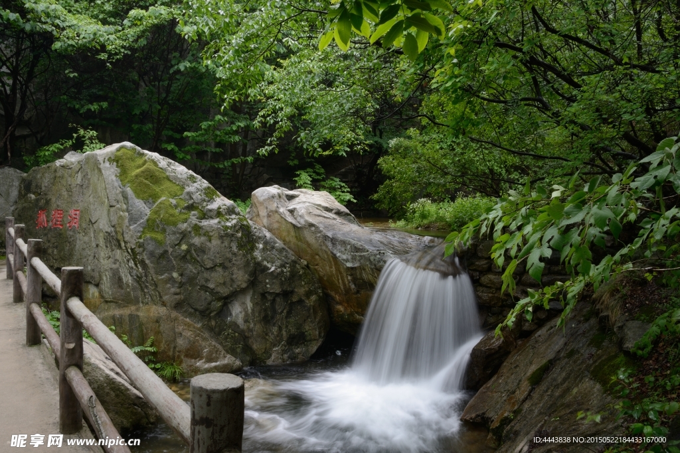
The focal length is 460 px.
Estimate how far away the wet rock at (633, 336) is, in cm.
376.4
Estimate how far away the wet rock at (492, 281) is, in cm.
663.7
